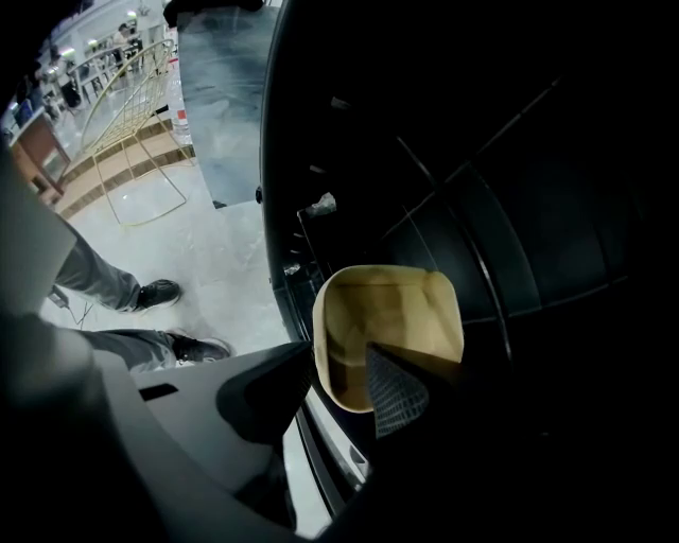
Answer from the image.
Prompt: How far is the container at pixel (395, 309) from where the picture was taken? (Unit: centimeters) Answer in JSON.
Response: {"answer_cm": 13.8}

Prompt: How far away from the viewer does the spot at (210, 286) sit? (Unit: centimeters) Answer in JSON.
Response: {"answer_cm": 58.9}

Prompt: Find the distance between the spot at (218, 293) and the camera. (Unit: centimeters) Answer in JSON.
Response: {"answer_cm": 59.4}

